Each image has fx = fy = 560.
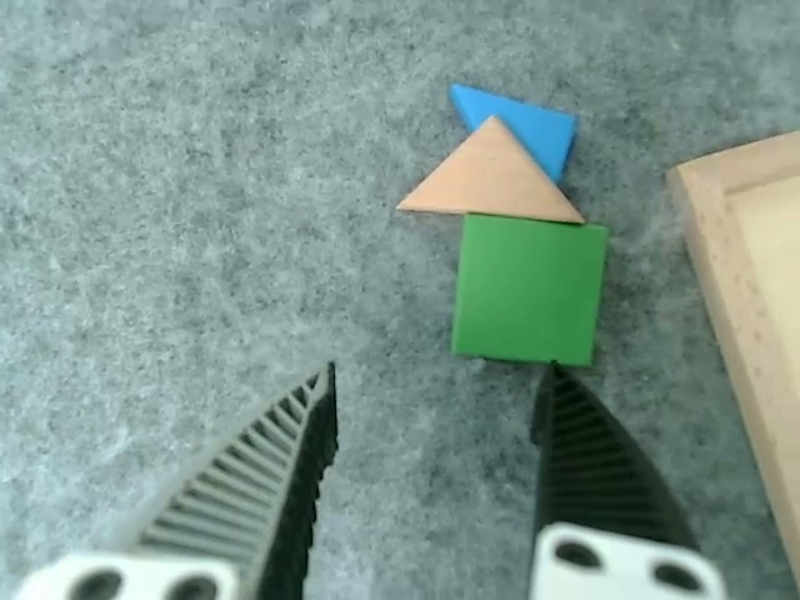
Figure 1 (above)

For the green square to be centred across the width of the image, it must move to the left.
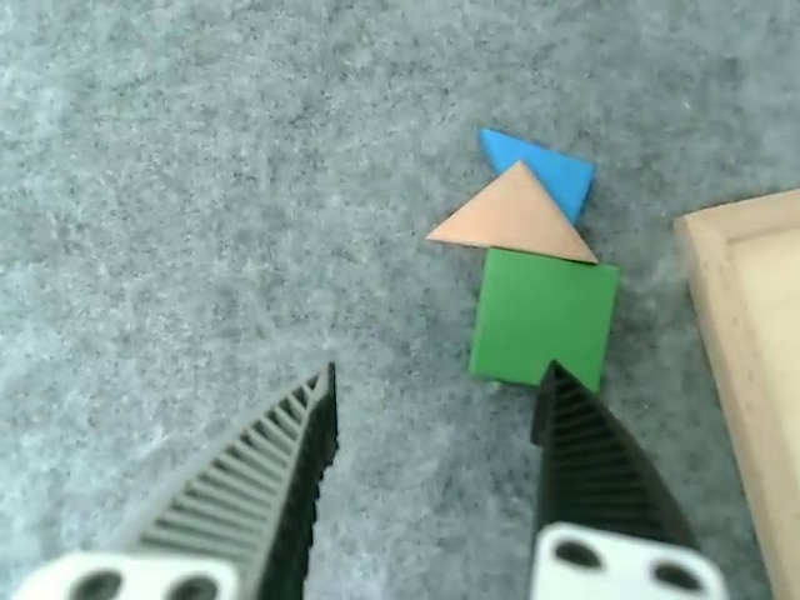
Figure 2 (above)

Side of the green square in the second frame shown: right.
